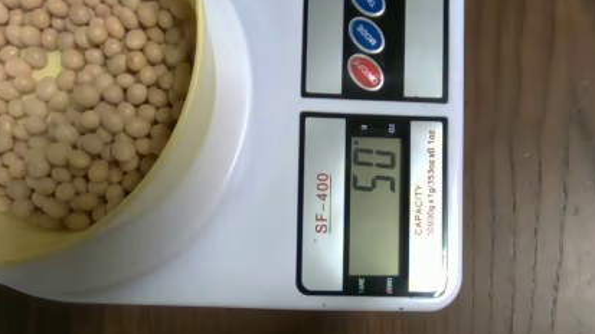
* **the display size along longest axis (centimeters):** 5.1
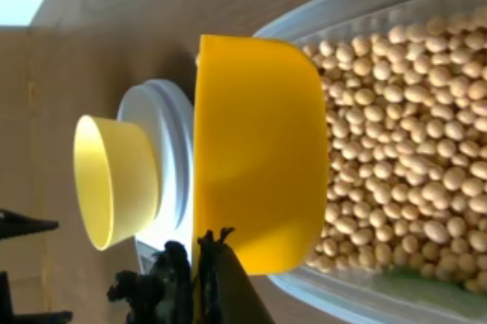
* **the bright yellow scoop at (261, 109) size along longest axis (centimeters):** 5.7
